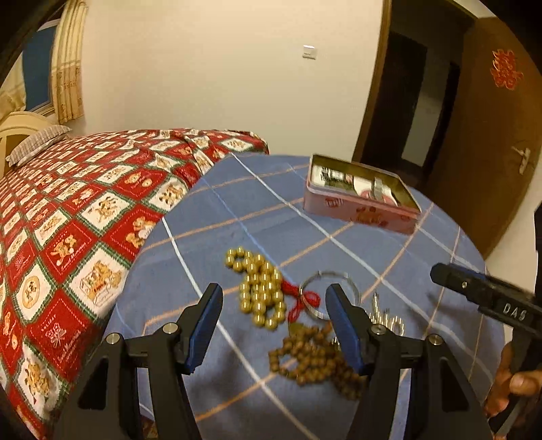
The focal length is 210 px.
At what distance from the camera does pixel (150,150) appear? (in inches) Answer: Around 16.9 in.
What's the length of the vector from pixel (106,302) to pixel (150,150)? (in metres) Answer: Estimated: 0.406 m.
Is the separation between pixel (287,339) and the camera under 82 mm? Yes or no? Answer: no
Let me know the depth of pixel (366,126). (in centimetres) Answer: About 122.3 cm.
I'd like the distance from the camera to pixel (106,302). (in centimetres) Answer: The camera is 16.9 cm from pixel (106,302).
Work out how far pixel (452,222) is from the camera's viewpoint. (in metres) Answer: About 0.343 m from the camera.
